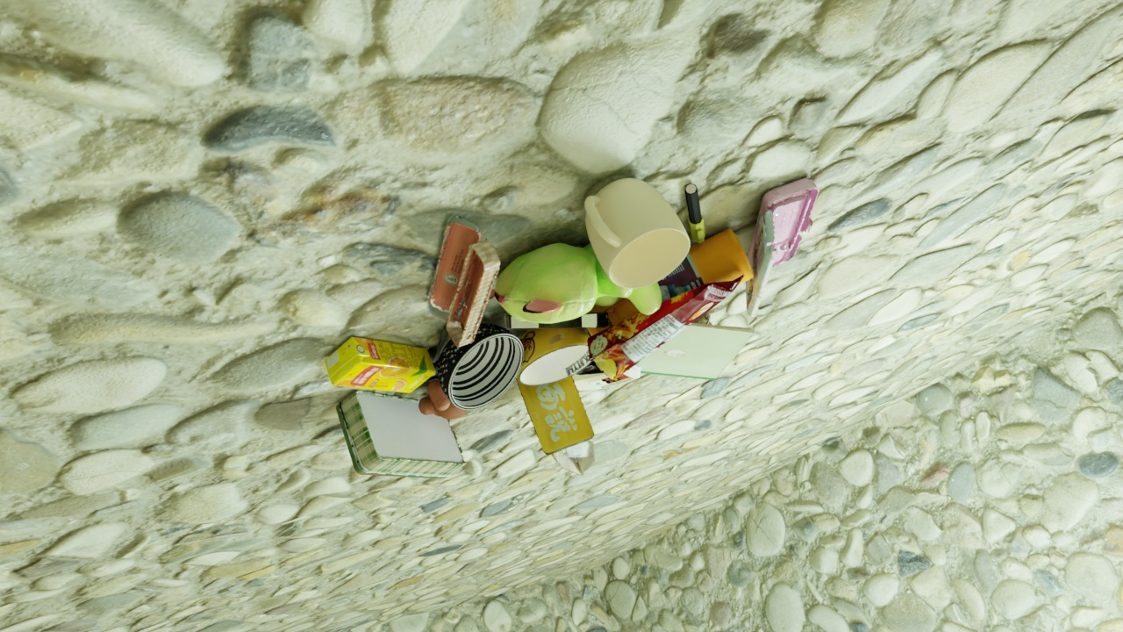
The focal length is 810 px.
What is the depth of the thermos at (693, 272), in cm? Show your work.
Opposite edges: (594, 310), (745, 250)
Physical size across the line of sight ≈ 22.1 cm
Size in the image = √((745 - 594)² + (310 - 250)²) = 162 px
Distance = focal length · physical size / size in the image = 810 · 22.1 / 162 = 110.5 cm
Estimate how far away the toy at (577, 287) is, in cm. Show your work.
Opposite edges: (496, 298), (656, 283)
Physical size across the line of sight ≈ 19.2 cm
Size in the image = √((656 - 496)² + (298 - 283)²) = 161 px
Distance = focal length · physical size / size in the image = 810 · 19.2 / 161 = 96.6 cm
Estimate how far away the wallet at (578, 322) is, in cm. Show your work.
Opposite edges: (509, 324), (608, 320)
Physical size across the line of sight ≈ 12.9 cm
Size in the image = √((608 - 509)² + (324 - 320)²) = 99 px
Distance = focal length · physical size / size in the image = 810 · 12.9 / 99 = 105.5 cm
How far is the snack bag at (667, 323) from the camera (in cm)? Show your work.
Opposite edges: (608, 380), (739, 277)
Physical size across the line of sight ≈ 21.3 cm
Size in the image = √((739 - 608)² + (380 - 277)²) = 167 px
Distance = focal length · physical size / size in the image = 810 · 21.3 / 167 = 103.3 cm
